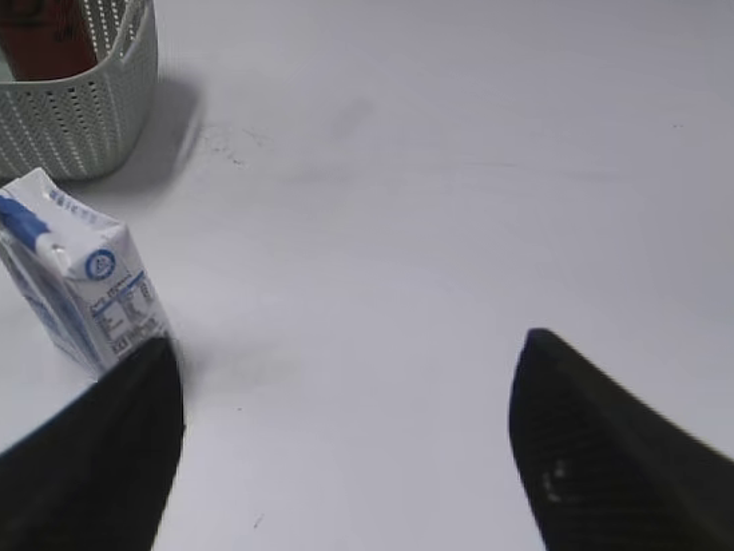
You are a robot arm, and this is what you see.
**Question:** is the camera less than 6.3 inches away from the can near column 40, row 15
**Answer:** no

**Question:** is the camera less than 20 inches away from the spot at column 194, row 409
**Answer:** yes

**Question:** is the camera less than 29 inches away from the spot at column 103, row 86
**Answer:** yes

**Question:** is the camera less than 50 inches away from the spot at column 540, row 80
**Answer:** yes

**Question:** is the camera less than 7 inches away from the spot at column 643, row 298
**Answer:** no

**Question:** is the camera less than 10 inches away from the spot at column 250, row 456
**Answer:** no

